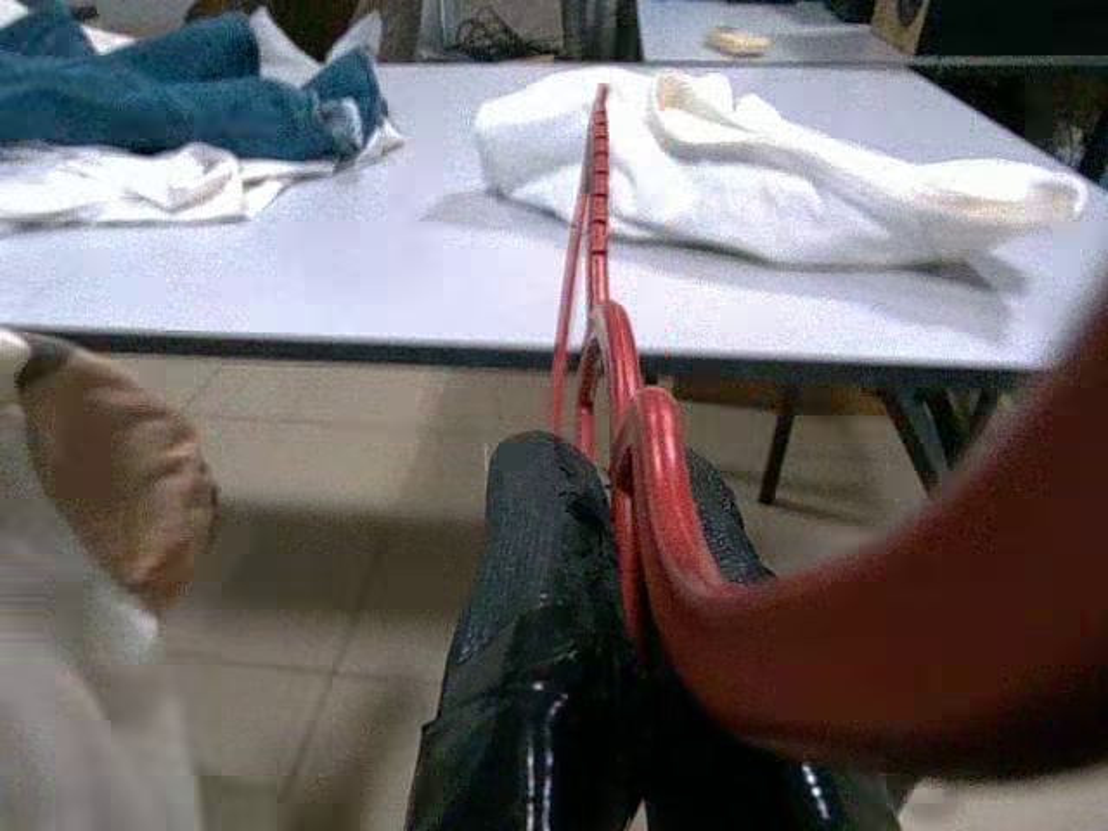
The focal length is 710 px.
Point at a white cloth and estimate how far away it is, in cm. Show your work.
Location: (714, 172)
Edges: (477, 122), (1063, 222)
Size in the image = sqrt((1063 - 477)**2 + (222 - 122)**2) = 594 px
True size ~ 35.5 cm
Depth = focal length * true size / size in the image = 710 * 35.5 / 594 = 42.4 cm
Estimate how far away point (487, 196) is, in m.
0.518
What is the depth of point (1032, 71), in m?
0.917
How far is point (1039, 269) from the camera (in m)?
0.397
